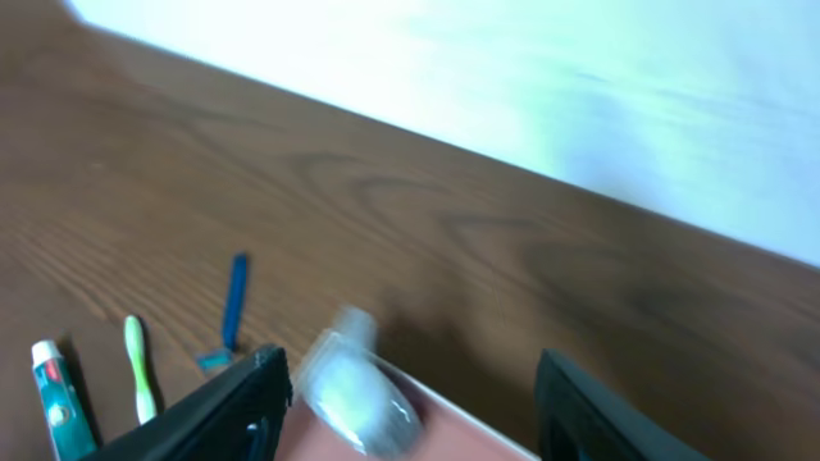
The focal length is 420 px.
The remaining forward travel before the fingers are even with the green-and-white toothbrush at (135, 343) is 23.3 centimetres.
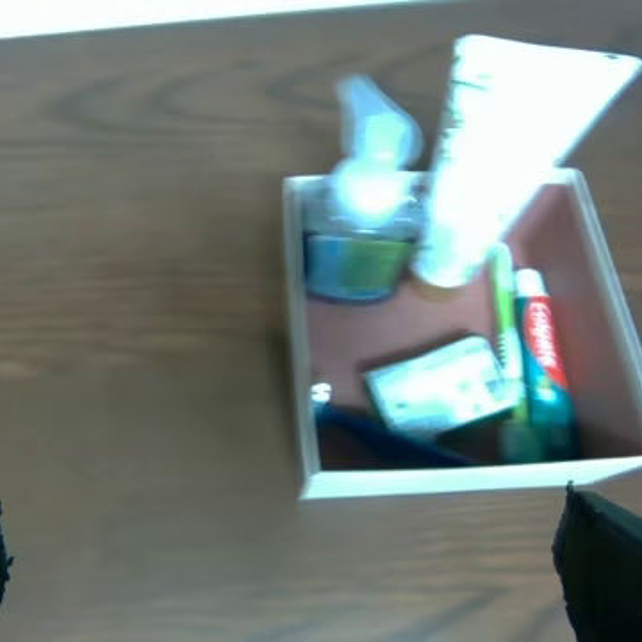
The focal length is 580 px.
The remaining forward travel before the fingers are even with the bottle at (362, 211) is 25.3 centimetres.
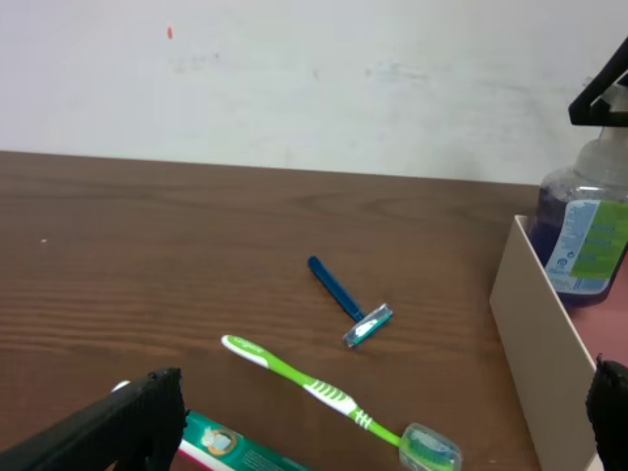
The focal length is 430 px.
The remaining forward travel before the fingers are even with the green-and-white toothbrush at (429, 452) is 9.1 centimetres.
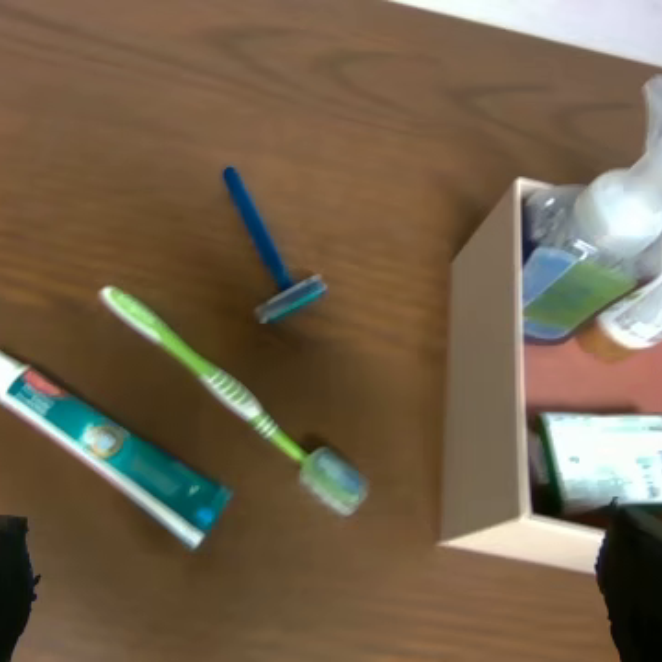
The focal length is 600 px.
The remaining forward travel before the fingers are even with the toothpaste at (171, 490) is 16.3 centimetres.
